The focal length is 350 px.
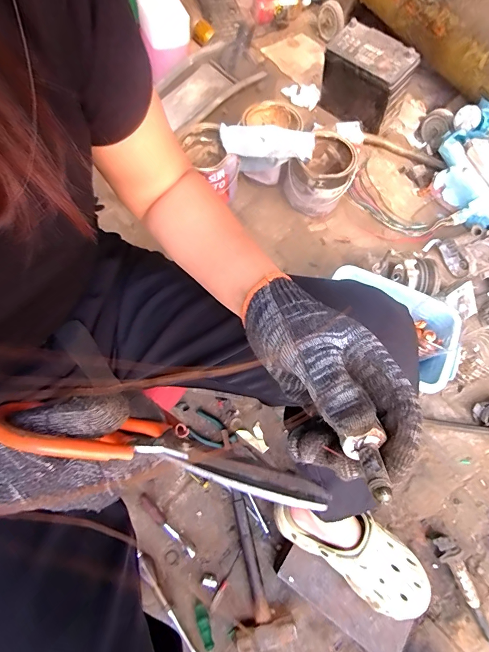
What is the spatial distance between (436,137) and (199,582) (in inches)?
51.51

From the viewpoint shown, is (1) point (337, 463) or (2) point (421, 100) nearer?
(1) point (337, 463)

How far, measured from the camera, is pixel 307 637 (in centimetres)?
60.0

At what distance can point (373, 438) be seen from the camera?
0.638 ft

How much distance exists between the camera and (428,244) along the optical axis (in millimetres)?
956

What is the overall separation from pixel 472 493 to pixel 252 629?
19.29 inches

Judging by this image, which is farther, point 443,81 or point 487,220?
point 443,81

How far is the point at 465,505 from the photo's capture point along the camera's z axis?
27.63 inches

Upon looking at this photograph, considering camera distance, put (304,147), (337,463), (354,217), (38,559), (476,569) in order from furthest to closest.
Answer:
(354,217), (304,147), (476,569), (38,559), (337,463)

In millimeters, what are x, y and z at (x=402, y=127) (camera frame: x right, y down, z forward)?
(502, -631, 1124)

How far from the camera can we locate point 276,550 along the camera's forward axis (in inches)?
26.08

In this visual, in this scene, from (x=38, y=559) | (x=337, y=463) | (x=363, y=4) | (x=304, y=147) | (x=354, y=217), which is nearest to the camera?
(x=337, y=463)

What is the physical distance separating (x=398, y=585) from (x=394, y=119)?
119.1 cm

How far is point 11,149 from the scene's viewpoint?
159mm

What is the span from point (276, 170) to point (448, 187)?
0.47m

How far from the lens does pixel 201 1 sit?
4.449 feet

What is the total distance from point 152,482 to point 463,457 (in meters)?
0.64

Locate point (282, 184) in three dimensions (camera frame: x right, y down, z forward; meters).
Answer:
(0.101, -0.377, 0.945)

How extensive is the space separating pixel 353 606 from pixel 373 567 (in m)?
0.10

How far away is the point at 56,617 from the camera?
0.926 ft

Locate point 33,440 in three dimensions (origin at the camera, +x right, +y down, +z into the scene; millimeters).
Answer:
(-110, 60, 185)

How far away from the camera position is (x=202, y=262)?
0.33 meters

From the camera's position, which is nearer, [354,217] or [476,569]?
[476,569]
